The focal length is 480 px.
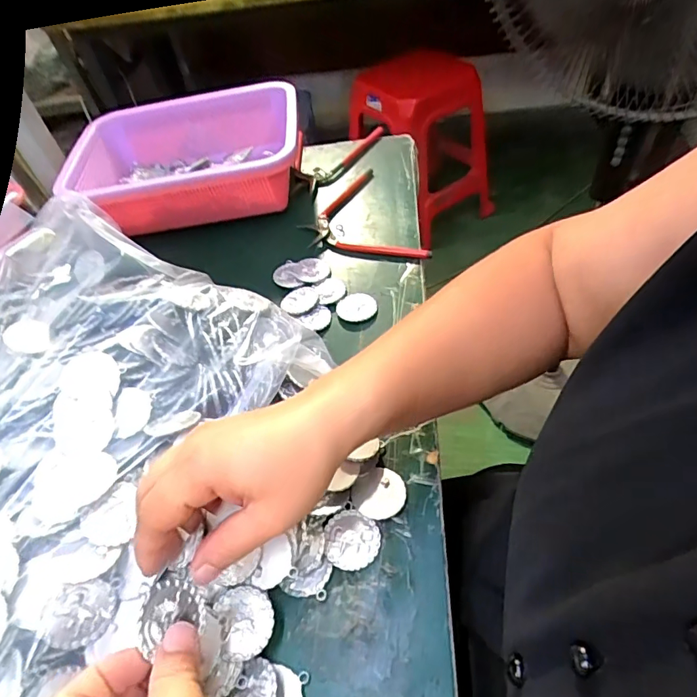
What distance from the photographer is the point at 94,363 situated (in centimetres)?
34.3

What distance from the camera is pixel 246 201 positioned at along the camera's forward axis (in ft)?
1.72

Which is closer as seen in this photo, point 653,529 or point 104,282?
point 653,529

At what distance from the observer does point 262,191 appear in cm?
51.0

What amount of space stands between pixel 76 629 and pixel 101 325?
22.9cm

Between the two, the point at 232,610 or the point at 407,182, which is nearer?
the point at 232,610

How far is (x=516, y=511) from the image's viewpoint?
0.788 ft

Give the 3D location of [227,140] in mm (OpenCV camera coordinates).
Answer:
(-158, -271, 621)

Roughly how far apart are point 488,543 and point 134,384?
0.929ft

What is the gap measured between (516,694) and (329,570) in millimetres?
134

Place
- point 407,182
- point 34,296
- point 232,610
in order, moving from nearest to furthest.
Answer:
1. point 232,610
2. point 34,296
3. point 407,182

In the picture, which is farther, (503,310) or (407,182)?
(407,182)

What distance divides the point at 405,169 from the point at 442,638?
47.7 cm

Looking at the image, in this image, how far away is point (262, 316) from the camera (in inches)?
15.23

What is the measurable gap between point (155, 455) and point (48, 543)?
0.249ft

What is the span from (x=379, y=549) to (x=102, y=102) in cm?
161.1

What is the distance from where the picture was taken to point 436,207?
1.38 m

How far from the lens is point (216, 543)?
9.44 inches

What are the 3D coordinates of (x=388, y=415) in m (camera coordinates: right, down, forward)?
(0.022, 0.037, 0.259)

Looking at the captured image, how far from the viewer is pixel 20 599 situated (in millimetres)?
266

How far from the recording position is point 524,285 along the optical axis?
0.31m

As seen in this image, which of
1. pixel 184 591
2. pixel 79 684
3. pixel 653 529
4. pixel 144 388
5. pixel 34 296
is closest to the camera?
pixel 653 529

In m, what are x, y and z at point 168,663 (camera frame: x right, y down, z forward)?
(-0.081, 0.142, 0.214)
